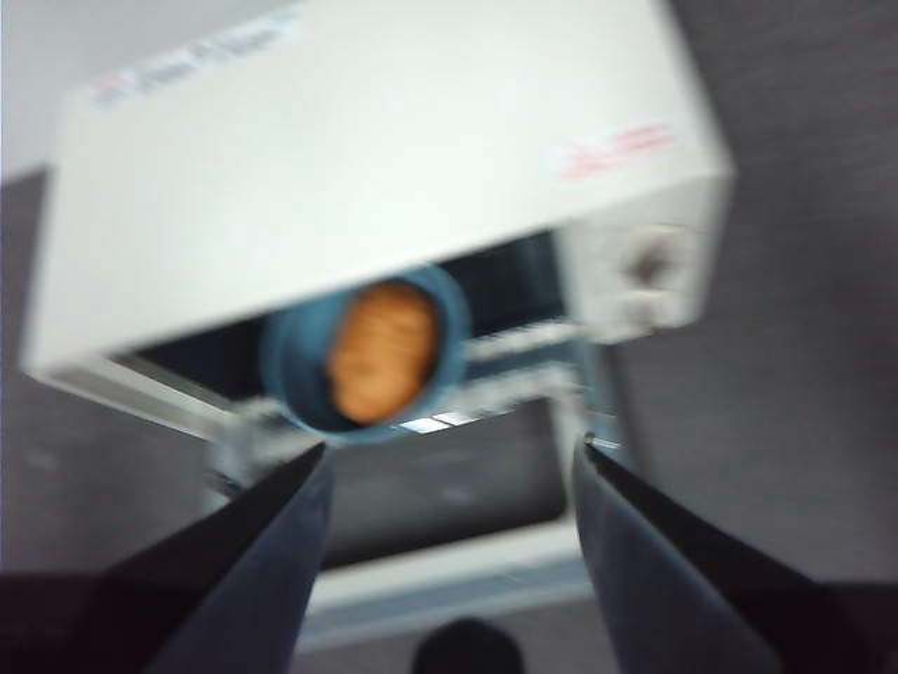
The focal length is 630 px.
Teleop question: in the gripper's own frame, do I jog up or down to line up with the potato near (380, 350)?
Down.
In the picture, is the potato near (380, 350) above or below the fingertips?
Above.
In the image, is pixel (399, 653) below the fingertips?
Yes.
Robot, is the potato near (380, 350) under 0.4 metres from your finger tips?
Yes.
